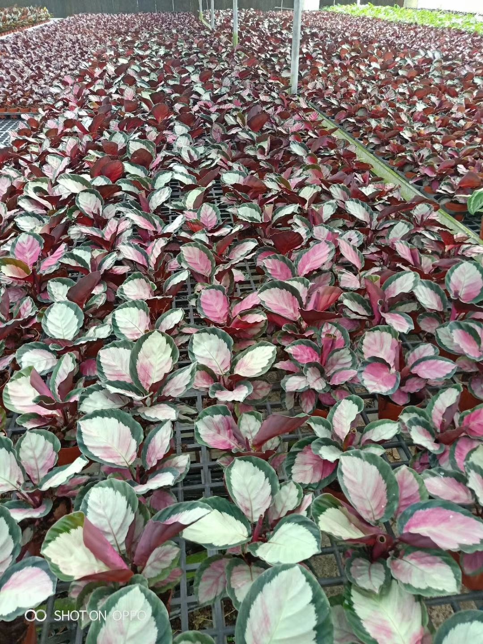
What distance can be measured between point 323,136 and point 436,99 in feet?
4.10

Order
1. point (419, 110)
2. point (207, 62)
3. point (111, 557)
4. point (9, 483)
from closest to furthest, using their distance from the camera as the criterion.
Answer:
point (111, 557) → point (9, 483) → point (419, 110) → point (207, 62)

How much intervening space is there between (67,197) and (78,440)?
106 cm

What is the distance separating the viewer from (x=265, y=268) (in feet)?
3.67

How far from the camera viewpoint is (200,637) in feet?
1.62

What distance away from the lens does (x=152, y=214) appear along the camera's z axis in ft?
4.27

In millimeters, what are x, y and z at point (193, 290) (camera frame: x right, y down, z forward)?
(-140, -91, 1233)

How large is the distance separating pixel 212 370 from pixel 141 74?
3318 mm

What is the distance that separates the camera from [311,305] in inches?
38.3

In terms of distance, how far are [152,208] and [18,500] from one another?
3.22 feet

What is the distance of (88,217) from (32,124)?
1.34 metres

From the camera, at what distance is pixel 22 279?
1074mm

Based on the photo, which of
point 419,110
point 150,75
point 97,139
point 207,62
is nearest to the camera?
point 97,139

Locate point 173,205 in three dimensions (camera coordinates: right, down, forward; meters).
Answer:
(-0.23, -0.40, 1.43)

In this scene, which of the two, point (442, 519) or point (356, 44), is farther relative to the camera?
point (356, 44)

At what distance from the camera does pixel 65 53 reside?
4980 mm

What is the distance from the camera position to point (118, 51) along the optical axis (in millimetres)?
4594

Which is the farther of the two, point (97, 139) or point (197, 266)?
point (97, 139)

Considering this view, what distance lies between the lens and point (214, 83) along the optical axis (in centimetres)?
316

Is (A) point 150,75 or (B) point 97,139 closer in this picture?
(B) point 97,139

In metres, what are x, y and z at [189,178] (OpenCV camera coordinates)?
(-0.19, -0.53, 1.54)

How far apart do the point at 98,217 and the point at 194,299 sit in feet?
1.48

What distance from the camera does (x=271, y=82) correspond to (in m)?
3.29
